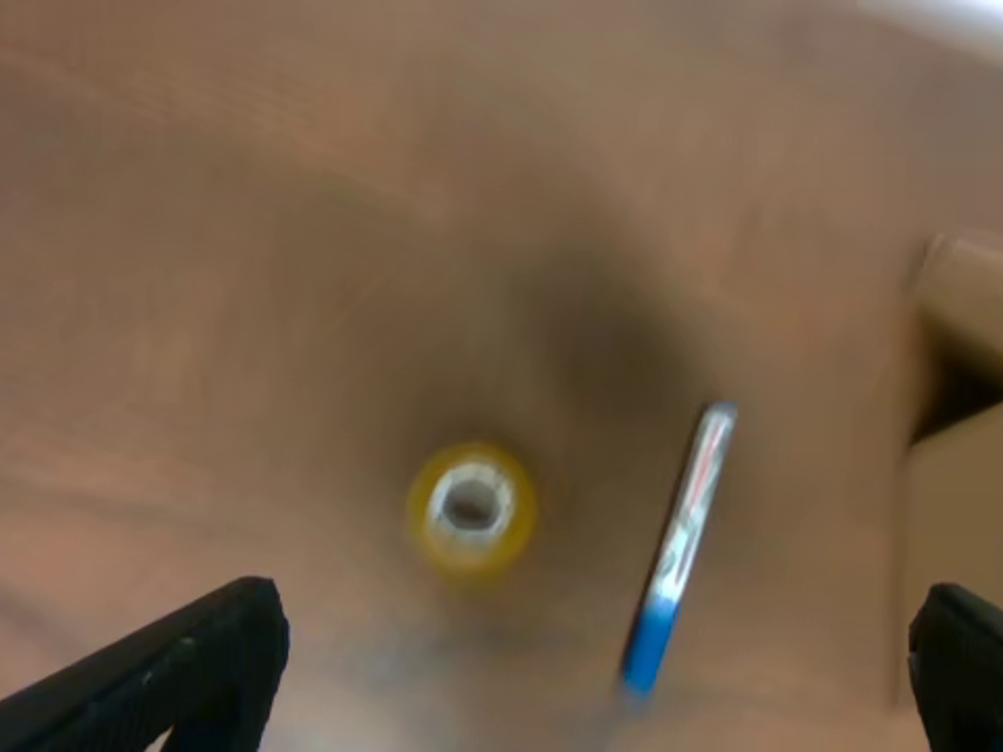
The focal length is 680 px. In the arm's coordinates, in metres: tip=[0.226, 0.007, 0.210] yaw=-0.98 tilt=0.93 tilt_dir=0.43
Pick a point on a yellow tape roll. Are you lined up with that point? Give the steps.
Yellow tape roll: pixel (471, 494)
Going straight down, the gripper lands at: (479, 676)
Offset right in the picture ≈ -0.011 m
Offset up in the picture ≈ 0.077 m
Picture right, in the arm's axes = (cos(yaw), sin(yaw)) = (cos(-0.98), sin(-0.98)) = (0.557, -0.830)
Picture up, in the arm's axes = (-sin(yaw), cos(yaw)) = (0.830, 0.557)
Move = offset right * picture right + offset up * picture up = -0.011 * (0.557, -0.830) + 0.077 * (0.830, 0.557) = (0.058, 0.052) m
Goal = tip + move = (0.226, 0.007) + (0.058, 0.052) = (0.284, 0.059) m
Length of the move = sqrt(0.058^2 + 0.052^2) = 0.078 m
Lined up (within 0.02 m)? 0.078 >= 0.02, so no
